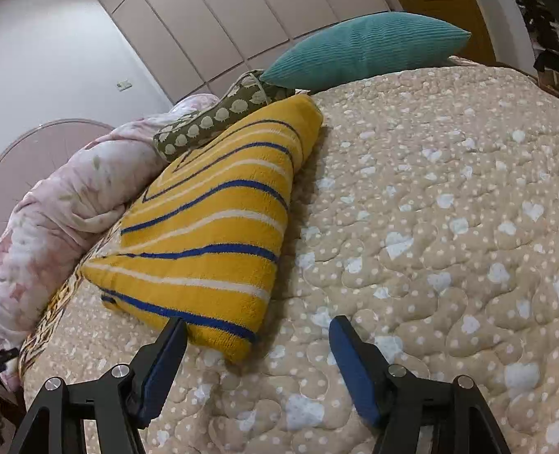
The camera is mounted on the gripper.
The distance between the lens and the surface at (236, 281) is 12.6 centimeters.
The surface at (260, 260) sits 13.3 centimeters from the camera.
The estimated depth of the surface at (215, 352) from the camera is 12.9 centimeters.
